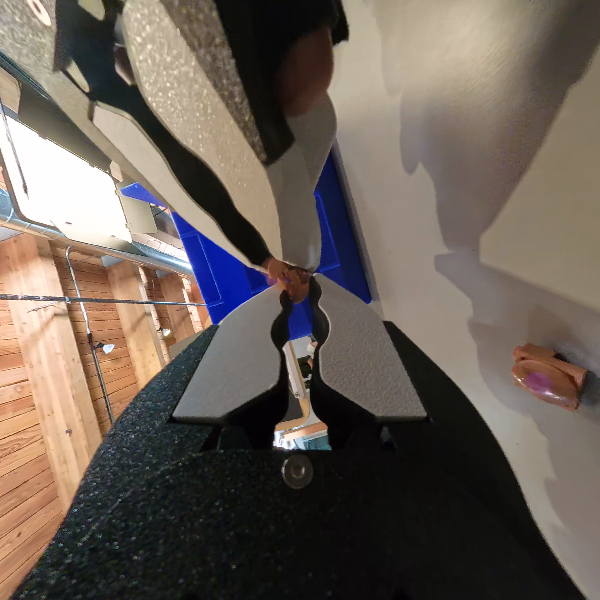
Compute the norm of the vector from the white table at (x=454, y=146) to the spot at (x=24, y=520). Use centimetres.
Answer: 329.5 cm
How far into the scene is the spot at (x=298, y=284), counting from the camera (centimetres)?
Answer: 11.6 cm
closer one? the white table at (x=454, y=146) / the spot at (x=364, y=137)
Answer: The white table at (x=454, y=146)
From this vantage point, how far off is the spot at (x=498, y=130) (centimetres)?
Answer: 7.8 cm
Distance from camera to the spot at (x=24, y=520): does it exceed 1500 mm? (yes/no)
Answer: Yes
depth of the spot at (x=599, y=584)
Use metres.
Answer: 0.094 m
